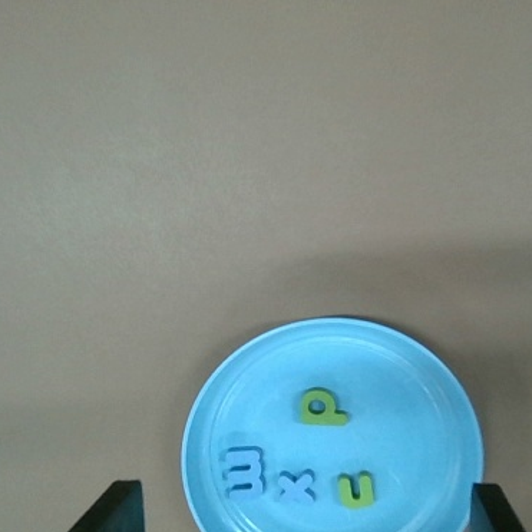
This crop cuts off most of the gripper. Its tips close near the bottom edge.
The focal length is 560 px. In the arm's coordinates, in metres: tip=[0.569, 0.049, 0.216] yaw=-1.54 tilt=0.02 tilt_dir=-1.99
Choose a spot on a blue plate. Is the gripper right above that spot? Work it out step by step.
Blue plate: pixel (331, 452)
Going straight down, the gripper lands at: (321, 365)
Offset right in the image ≈ 0.006 m
Offset up in the image ≈ -0.063 m
Image right, in the arm's axes = (cos(yaw), sin(yaw)) = (cos(-1.54), sin(-1.54)) = (0.031, -1.000)
Image up, in the arm's axes = (-sin(yaw), cos(yaw)) = (1.000, 0.031)
Move = offset right × image right + offset up × image up = 0.006 × (0.031, -1.000) + (-0.063) × (1.000, 0.031) = (-0.063, -0.008) m
Goal = tip + move = (0.569, 0.049) + (-0.063, -0.008) = (0.506, 0.041) m
Distance to move = √((-0.063)² + (-0.008)²) = 0.064 m
Lined up (within 0.02 m)? 0.064 ≥ 0.02, so no
